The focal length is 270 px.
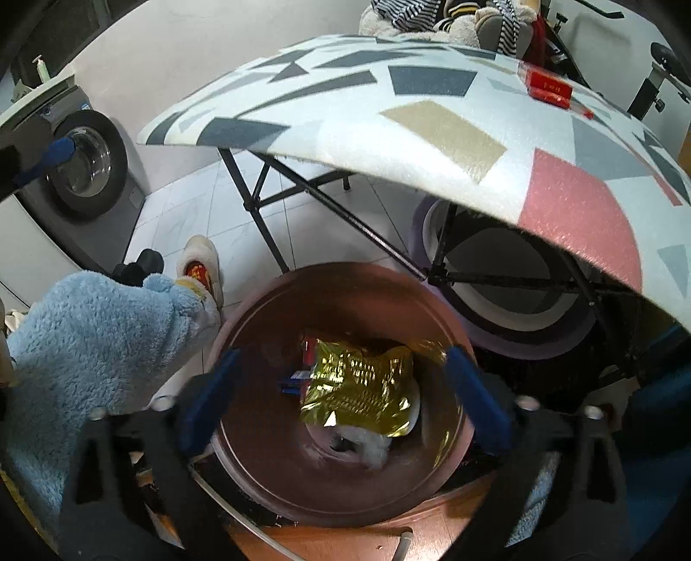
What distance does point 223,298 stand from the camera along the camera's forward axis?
70.4 cm

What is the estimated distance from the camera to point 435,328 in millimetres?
252

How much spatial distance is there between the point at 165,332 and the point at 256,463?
0.249 metres

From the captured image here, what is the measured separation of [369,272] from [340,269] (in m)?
0.032

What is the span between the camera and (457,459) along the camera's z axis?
0.164m

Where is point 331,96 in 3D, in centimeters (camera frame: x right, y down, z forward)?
(-1.2, -15.1, 18.6)

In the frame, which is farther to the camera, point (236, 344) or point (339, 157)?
point (236, 344)

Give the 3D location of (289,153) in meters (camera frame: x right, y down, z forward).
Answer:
(-0.037, -0.080, 0.157)

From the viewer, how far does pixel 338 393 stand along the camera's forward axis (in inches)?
11.39

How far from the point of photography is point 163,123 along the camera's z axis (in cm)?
27.5

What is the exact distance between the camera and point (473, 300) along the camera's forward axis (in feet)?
1.249

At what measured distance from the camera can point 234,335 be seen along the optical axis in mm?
261

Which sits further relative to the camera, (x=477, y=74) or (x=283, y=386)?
(x=283, y=386)

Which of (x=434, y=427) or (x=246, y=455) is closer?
(x=246, y=455)

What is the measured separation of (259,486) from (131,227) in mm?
1325

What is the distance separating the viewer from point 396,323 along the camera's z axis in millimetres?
323

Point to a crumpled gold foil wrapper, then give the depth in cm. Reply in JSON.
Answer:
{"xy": [361, 384], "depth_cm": 29.8}

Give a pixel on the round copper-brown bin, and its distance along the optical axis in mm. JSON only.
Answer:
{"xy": [259, 466], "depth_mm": 209}

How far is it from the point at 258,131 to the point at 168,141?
0.173 meters
